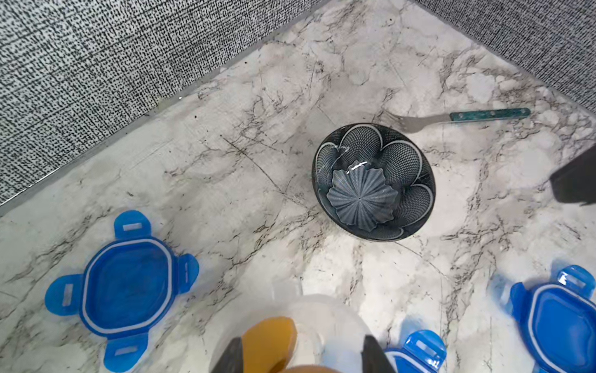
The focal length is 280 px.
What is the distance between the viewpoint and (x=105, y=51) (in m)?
0.281

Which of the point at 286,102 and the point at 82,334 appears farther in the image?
the point at 286,102

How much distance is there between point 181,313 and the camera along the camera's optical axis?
0.239 metres

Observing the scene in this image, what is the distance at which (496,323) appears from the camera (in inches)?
10.19

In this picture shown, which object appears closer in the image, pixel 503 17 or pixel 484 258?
pixel 484 258

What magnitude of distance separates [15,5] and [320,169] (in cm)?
27.6

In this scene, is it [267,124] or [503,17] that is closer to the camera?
[267,124]

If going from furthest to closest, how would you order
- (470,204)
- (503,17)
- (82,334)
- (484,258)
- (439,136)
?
(503,17) → (439,136) → (470,204) → (484,258) → (82,334)

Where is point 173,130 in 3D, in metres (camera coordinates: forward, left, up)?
(0.316, 0.142, 0.059)

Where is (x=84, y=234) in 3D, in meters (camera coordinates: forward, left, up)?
(0.260, 0.203, -0.043)

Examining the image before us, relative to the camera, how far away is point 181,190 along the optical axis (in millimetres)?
286

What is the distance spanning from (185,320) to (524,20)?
601 millimetres

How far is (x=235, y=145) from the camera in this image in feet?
1.033

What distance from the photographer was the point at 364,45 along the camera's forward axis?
40.5 cm

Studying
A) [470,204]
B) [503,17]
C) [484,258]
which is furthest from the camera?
[503,17]

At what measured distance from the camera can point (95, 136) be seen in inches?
12.45

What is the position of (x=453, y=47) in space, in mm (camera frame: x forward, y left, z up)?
(418, -231, 194)

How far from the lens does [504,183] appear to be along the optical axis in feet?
1.067

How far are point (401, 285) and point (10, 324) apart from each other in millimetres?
341

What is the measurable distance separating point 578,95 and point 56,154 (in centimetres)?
72.5

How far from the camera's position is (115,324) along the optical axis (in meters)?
0.228

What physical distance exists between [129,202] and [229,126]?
13.0 centimetres

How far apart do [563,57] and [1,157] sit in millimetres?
726
